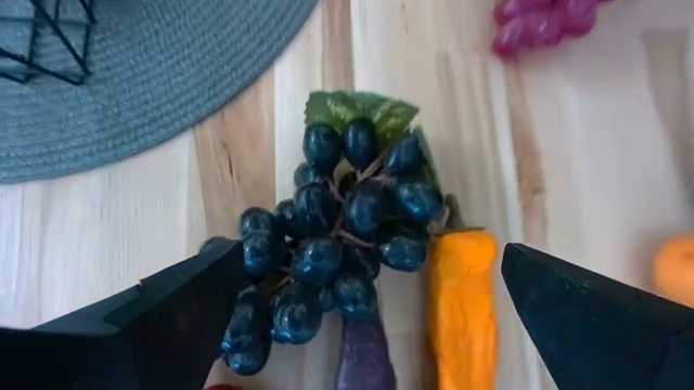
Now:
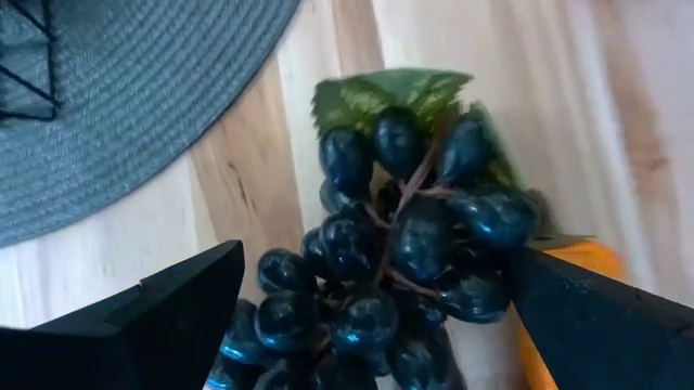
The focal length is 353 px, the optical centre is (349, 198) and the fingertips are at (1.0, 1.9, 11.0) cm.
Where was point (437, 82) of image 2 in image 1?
[396, 109]
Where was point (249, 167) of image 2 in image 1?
[239, 149]
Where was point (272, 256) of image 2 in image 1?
[253, 211]
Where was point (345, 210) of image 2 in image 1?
[314, 183]
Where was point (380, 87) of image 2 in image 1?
[355, 103]
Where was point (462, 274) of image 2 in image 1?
[393, 235]
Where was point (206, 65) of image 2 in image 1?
[217, 65]
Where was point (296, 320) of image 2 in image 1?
[268, 251]
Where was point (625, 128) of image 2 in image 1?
[517, 162]
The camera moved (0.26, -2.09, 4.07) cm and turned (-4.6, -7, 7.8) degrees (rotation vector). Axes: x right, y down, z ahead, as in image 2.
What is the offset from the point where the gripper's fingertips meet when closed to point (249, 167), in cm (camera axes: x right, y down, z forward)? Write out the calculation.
In image 1: (239, 149)
Lens distortion: small
Corrected for the turn = (239, 149) rotated by (4.6, 7, -7.8) degrees = (276, 134)
Disparity in y = 134 - 167 = -33 px
Pixels from centre = 134 - 198 = -64 px
Depth = (focal length * move down - pixels from centre * move ahead) / disparity = (353 * (-2.09) - (-64) * 4.07) / (-33) = (-737.77 - (-260.48)) / (-33) = -477.29 / (-33) = 14.5 cm
Right of the camera = (x - centre x) * depth / focal length = (249 - 349) * 14.5 / 353 = -4.1 cm
Down from the camera = (y - centre y) * depth / focal length = (167 - 198) * 14.5 / 353 = -1.3 cm
Offset = (right, down, depth) - fingertips = (-4.1, -1.3, 14.5) - (1.0, 1.9, 11.0) = (-5.1, -3.2, 3.5) cm
If I closed now, would that point be between the fingertips? no
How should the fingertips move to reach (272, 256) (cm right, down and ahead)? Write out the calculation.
In image 1: (253, 211)
Lens distortion: small
Corrected for the turn = (253, 211) rotated by (4.6, 7, -7.8) degrees = (299, 192)
Disparity in y = 192 - 256 = -64 px
Pixels from centre = 192 - 198 = -6 px
Depth = (focal length * move down - pixels from centre * move ahead) / disparity = (353 * (-2.09) - (-6) * 4.07) / (-64) = (-737.77 - (-24.42)) / (-64) = -713.35 / (-64) = 11.1 cm
Right of the camera = (x - centre x) * depth / focal length = (272 - 349) * 11.1 / 353 = -2.4 cm
Down from the camera = (y - centre y) * depth / focal length = (256 - 198) * 11.1 / 353 = 1.8 cm
Offset = (right, down, depth) - fingertips = (-2.4, 1.8, 11.1) - (1.0, 1.9, 11.0) = (-3.4, -0.1, 0.1) cm
If I closed now, would that point be between the fingertips? maybe
